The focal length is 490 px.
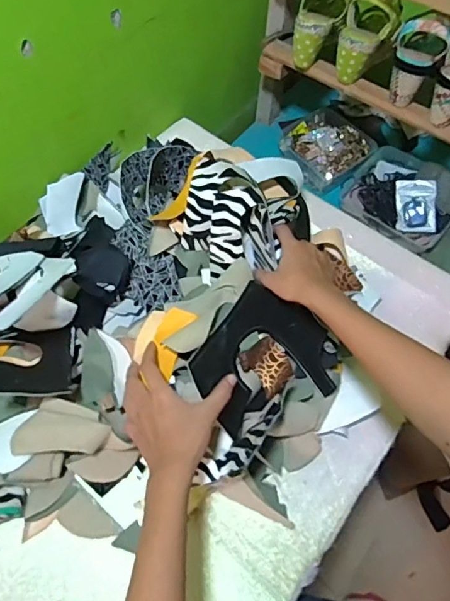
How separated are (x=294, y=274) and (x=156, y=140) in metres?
0.423

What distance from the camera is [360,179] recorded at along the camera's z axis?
1.005 metres

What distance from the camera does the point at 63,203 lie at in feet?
2.482

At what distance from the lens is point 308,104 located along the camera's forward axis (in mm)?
1280

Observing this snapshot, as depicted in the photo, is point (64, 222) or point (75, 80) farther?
point (64, 222)

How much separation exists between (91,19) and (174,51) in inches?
9.47

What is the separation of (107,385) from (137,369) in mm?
83

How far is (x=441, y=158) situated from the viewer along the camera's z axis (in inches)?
43.00

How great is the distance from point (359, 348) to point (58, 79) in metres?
0.513

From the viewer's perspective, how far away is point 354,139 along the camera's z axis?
1.020 metres

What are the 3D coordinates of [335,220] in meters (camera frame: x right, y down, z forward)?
(0.187, -0.137, 0.835)

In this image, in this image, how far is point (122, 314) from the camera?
0.683 metres

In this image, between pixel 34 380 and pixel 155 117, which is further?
pixel 155 117

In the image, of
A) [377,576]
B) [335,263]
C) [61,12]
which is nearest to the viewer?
[61,12]

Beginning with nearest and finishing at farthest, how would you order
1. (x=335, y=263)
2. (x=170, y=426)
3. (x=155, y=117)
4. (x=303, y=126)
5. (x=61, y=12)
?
(x=170, y=426) → (x=61, y=12) → (x=335, y=263) → (x=155, y=117) → (x=303, y=126)

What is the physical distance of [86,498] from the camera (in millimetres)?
630

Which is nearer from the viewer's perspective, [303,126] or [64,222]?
[64,222]

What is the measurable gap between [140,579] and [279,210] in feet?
1.587

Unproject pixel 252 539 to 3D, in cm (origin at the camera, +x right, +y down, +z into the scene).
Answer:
(3.1, 28.1, 62.5)

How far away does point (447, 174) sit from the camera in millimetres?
964

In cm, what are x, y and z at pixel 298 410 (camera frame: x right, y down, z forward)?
(9.1, 13.4, 63.8)

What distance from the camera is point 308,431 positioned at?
2.111ft

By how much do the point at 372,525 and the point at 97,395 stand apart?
943mm
